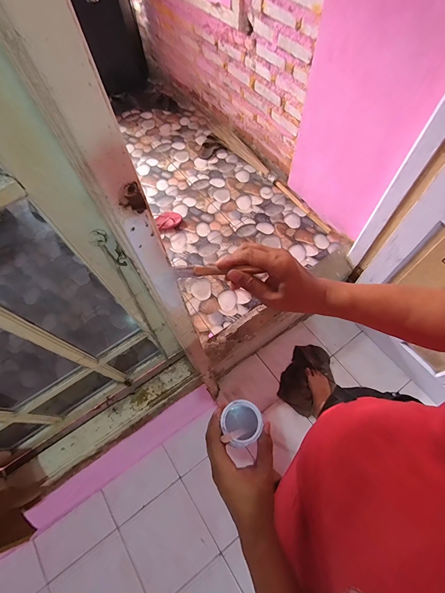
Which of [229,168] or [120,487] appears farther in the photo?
[229,168]

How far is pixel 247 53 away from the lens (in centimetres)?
126.2

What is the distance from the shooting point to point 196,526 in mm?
1152

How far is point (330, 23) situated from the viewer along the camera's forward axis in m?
0.901

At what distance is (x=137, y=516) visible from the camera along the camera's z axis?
1.190m

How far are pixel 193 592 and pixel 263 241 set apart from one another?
4.648 ft

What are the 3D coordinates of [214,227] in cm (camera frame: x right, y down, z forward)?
(-3.7, -33.6, 139.4)

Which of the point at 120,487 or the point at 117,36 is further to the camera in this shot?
the point at 117,36

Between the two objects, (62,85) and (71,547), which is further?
(71,547)

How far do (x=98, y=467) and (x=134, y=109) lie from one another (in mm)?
2130

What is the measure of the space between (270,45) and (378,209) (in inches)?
31.09

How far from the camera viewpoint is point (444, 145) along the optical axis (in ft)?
2.449

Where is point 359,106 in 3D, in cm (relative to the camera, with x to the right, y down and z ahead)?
(45.6, -63.0, 95.3)

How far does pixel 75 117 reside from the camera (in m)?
0.199

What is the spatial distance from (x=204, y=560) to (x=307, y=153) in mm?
1717

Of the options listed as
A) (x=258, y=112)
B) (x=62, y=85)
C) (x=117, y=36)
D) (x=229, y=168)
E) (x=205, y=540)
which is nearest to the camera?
(x=62, y=85)

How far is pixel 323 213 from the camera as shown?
1379 mm

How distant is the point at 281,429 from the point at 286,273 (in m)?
1.140

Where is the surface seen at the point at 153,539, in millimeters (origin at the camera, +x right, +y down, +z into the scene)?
(-277, 975, 1147)

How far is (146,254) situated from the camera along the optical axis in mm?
349

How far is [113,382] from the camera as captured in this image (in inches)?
34.24

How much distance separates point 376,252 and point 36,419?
1.261 m

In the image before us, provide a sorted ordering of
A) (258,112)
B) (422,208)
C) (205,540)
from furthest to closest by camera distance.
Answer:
(258,112), (205,540), (422,208)
